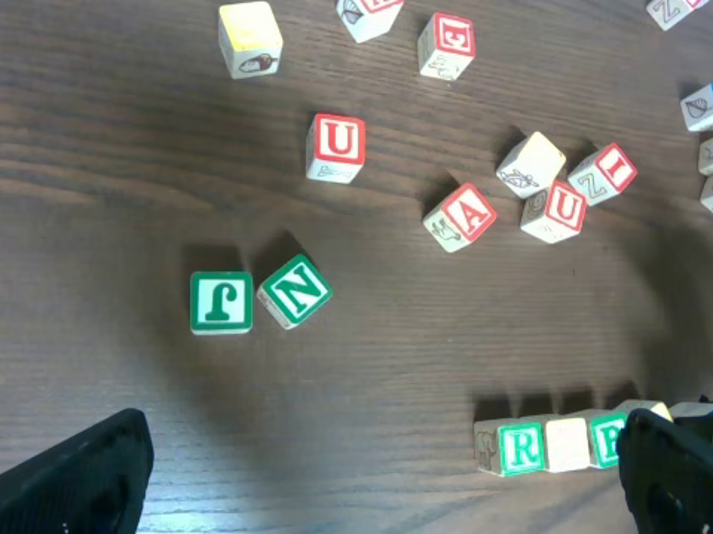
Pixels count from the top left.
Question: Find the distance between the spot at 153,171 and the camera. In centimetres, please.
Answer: Approximately 28.5 cm.

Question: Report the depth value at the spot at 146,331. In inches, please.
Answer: Approximately 10.5 in.

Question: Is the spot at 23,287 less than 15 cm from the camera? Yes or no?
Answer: No.

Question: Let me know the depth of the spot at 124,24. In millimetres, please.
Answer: Approximately 298 mm.

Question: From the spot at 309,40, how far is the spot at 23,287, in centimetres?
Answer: Approximately 22.9 cm.

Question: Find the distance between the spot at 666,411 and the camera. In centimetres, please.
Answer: Approximately 32.0 cm.

